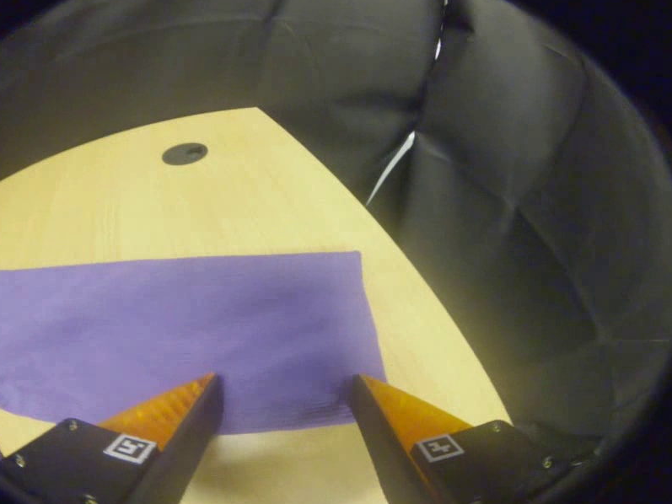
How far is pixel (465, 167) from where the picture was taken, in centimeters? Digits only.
46.1
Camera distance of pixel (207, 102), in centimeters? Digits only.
33.2
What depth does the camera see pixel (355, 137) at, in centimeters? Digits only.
51.7
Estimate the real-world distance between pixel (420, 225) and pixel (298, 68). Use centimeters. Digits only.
41.0
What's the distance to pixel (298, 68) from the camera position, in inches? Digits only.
13.0
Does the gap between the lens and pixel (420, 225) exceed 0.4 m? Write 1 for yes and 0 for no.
1
